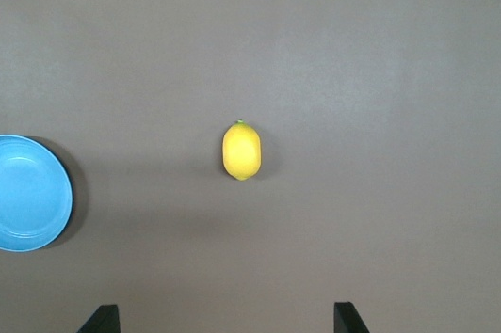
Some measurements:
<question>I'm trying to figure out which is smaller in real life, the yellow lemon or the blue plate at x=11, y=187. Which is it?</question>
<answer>The yellow lemon.</answer>
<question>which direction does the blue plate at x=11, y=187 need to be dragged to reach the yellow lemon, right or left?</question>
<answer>Right.</answer>
